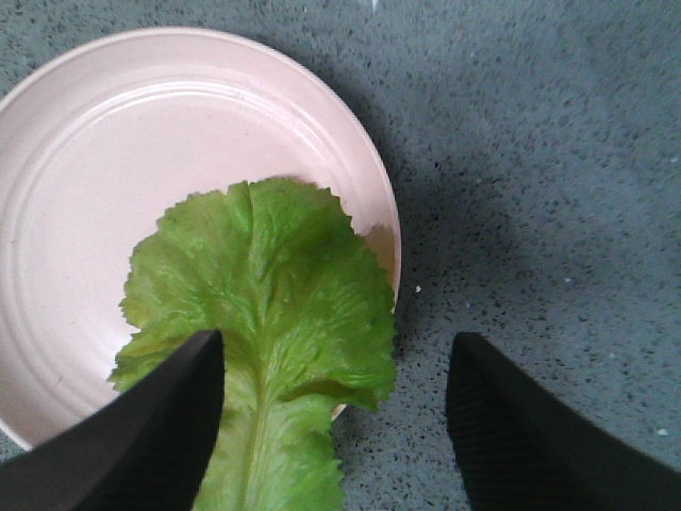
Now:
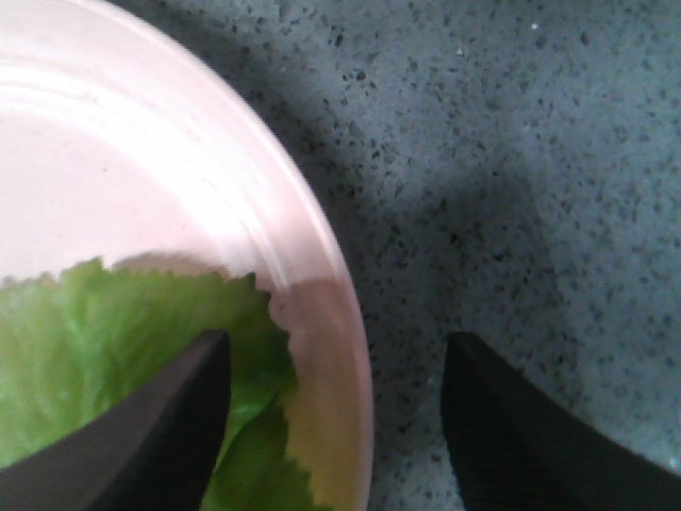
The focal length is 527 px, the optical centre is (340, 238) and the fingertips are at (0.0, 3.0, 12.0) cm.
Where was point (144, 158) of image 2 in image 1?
[269, 126]
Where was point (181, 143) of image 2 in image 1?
[291, 117]
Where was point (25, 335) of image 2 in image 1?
[210, 219]
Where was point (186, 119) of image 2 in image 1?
[293, 104]
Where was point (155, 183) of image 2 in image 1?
[275, 139]
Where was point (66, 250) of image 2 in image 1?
[226, 176]
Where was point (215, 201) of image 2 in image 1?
[310, 148]
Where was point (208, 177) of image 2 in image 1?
[306, 134]
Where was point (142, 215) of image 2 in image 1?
[268, 156]
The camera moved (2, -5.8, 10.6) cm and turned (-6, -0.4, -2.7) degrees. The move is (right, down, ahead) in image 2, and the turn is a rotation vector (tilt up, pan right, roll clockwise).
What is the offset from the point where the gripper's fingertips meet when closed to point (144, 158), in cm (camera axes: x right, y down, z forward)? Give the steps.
In image 1: (269, 126)
Lens distortion: small
Without the rotation = (269, 126) rotated by (6, 0.4, 2.7) degrees = (278, 64)
Disparity in x = 278 − 144 = 134 px
Pixels from centre = 278 − 340 = -62 px
Depth = (focal length × move right − pixels from centre × move ahead) ÷ disparity = (527 × 2 − (-62) × 10.6) ÷ 134 = (1054 − (-657.2)) ÷ 134 = 1711.2 ÷ 134 = 12.8 cm
Right of the camera = (x − centre x) × depth ÷ focal length = (144 − 340) × 12.8 ÷ 527 = -4.8 cm
Down from the camera = (y − centre y) × depth ÷ focal length = (158 − 238) × 12.8 ÷ 527 = -1.9 cm
Offset = (right, down, depth) − fingertips = (-4.8, -1.9, 12.8) − (0.0, 3.0, 12.0) = (-4.8, -4.9, 0.8) cm
Between the fingers? no
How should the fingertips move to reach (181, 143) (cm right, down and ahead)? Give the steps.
In image 1: (291, 117)
Lens distortion: small
Without the rotation = (291, 117) rotated by (6, 0.4, 2.7) degrees = (301, 55)
Disparity in x = 301 − 181 = 120 px
Pixels from centre = 301 − 340 = -39 px
Depth = (focal length × move right − pixels from centre × move ahead) ÷ disparity = (527 × 2 − (-39) × 10.6) ÷ 120 = (1054 − (-413.4)) ÷ 120 = 1467.4 ÷ 120 = 12.2 cm
Right of the camera = (x − centre x) × depth ÷ focal length = (181 − 340) × 12.2 ÷ 527 = -3.7 cm
Down from the camera = (y − centre y) × depth ÷ focal length = (143 − 238) × 12.2 ÷ 527 = -2.2 cm
Offset = (right, down, depth) − fingertips = (-3.7, -2.2, 12.2) − (0.0, 3.0, 12.0) = (-3.7, -5.2, 0.2) cm
Between the fingers? no
